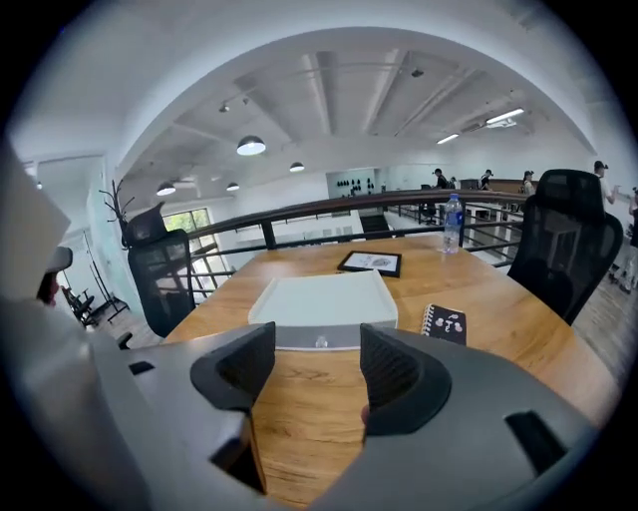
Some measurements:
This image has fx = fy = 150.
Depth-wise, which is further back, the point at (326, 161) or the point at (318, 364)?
The point at (326, 161).
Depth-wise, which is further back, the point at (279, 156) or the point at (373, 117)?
The point at (279, 156).
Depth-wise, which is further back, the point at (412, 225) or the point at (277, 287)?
The point at (412, 225).
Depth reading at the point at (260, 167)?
5.45 meters.
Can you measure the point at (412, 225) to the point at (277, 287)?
4.52 meters.
